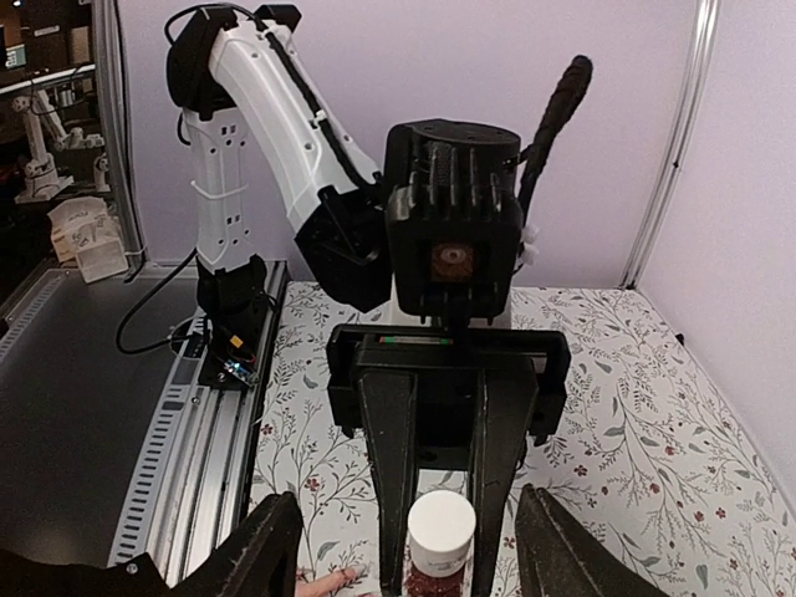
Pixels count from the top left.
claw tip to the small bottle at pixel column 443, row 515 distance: 0.011 meters
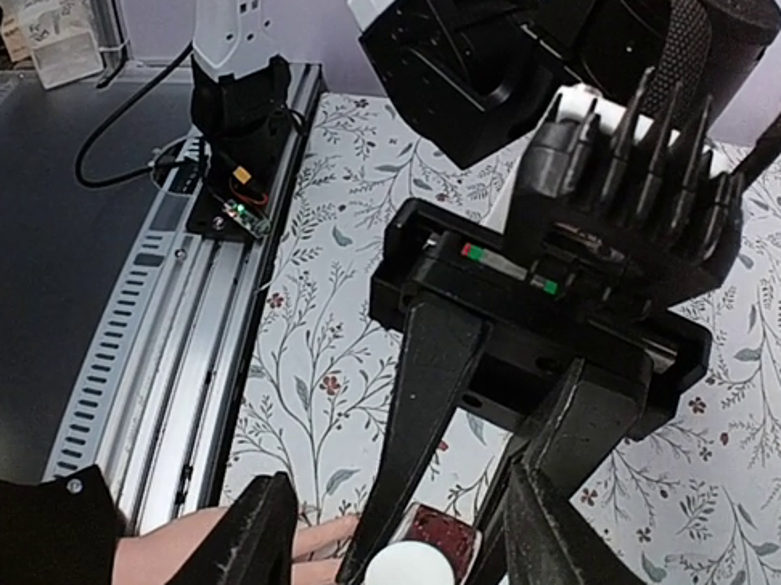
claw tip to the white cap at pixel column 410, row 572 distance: 0.016 meters
